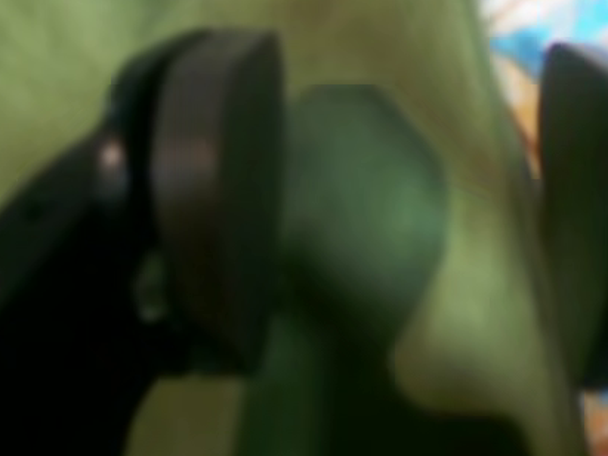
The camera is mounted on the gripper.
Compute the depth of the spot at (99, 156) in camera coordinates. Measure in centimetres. That's 8.8 centimetres.
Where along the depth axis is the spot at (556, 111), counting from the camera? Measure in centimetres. About 10.4 centimetres from the camera.
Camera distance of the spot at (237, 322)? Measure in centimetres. I'd estimate 9.5 centimetres.
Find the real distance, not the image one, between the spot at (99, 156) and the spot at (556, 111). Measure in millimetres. roughly 58 millimetres
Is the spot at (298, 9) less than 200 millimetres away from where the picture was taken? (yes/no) yes
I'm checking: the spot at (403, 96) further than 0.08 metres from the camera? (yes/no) yes
